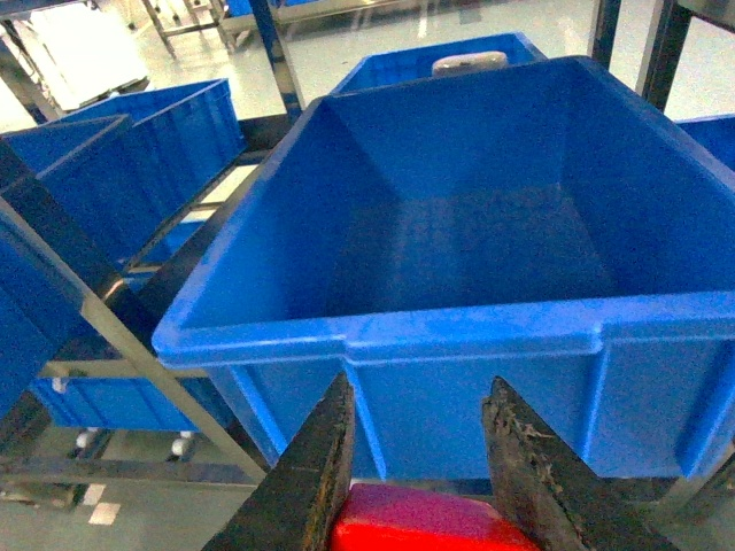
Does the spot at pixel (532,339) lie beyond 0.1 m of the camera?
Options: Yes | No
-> Yes
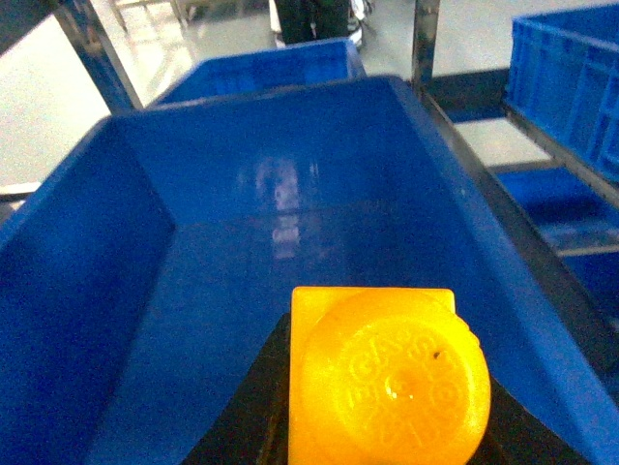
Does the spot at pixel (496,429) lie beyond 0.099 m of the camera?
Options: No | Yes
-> No
